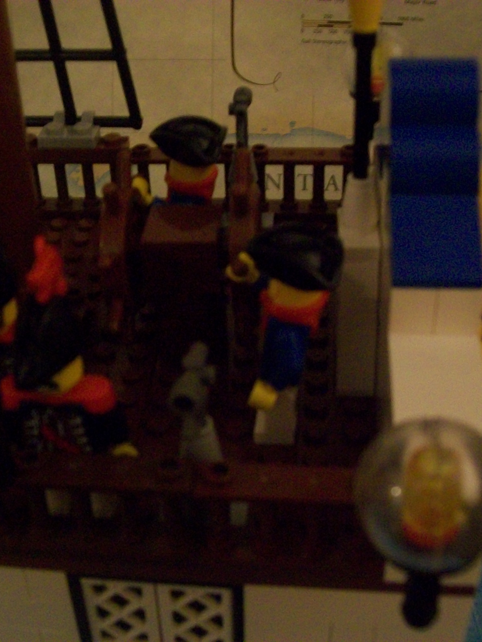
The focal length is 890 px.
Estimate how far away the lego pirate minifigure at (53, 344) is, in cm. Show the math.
Edge pixels: (39, 234), (121, 456)
Physical span ~ 4.1 cm
Span in pixels = sqrt((121 - 39)**2 + (456 - 234)**2) = 237 px
Depth = focal length * physical span / span in pixels = 890 * 4.1 / 237 = 15.4 cm
